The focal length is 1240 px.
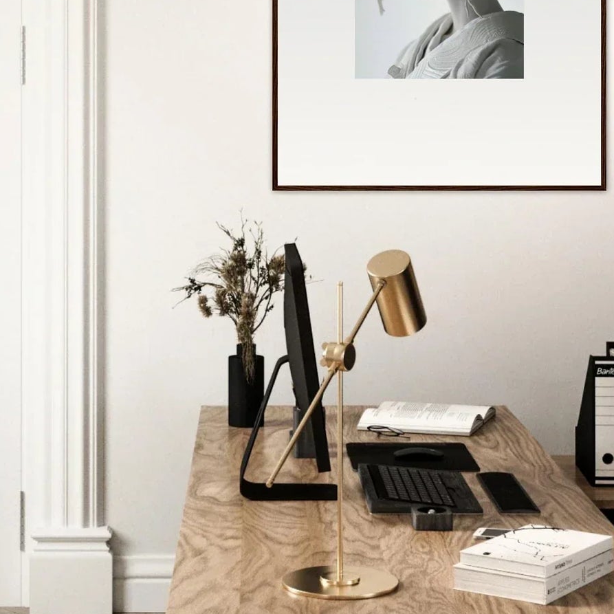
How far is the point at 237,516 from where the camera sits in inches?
97.3

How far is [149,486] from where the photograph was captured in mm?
4060

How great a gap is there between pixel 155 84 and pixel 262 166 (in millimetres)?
432

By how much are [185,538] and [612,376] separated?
5.35ft

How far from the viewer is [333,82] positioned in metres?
3.92

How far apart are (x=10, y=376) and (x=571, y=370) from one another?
1.81m

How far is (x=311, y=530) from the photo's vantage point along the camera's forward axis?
2.39m

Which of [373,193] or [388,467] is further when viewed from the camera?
[373,193]

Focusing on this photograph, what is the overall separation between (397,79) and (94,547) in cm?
178

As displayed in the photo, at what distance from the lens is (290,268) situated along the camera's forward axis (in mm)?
2573

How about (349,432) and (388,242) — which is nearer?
(349,432)

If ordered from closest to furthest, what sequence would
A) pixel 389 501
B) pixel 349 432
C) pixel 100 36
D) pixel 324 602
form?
pixel 324 602 → pixel 389 501 → pixel 349 432 → pixel 100 36

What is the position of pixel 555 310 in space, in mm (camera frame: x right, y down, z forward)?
(797, 7, 4048)

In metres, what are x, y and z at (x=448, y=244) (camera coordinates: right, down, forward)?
(0.45, -0.20, 4.01)

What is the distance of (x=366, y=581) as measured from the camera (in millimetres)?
2070

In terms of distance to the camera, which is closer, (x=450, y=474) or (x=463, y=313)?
(x=450, y=474)

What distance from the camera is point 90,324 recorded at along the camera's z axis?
395cm

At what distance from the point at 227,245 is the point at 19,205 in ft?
2.26

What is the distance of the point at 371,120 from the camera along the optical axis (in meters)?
3.94

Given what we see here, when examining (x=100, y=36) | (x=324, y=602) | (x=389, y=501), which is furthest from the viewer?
(x=100, y=36)

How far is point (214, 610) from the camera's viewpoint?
1.94m

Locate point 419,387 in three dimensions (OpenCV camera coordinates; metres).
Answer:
(0.36, 0.26, 4.06)

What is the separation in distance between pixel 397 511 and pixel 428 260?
5.33 feet
